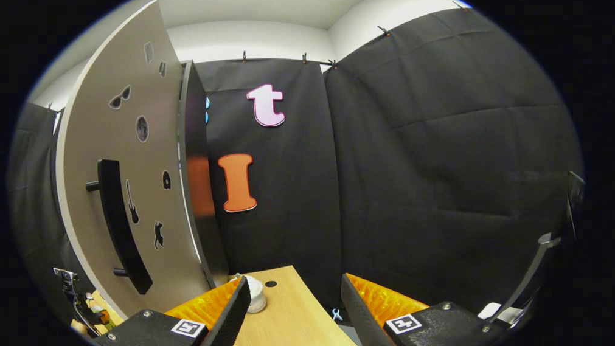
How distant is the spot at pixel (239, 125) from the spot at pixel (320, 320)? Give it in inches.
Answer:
Approx. 36.7 inches
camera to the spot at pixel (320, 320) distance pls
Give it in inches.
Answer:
Approx. 17.4 inches
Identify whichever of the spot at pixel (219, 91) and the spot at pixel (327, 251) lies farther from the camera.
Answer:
The spot at pixel (327, 251)
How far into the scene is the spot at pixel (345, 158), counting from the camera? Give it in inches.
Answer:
Approx. 36.7 inches
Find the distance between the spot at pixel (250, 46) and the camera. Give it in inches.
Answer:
Approx. 34.9 inches
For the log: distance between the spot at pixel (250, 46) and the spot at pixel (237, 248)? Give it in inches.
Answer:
Approx. 50.1 inches
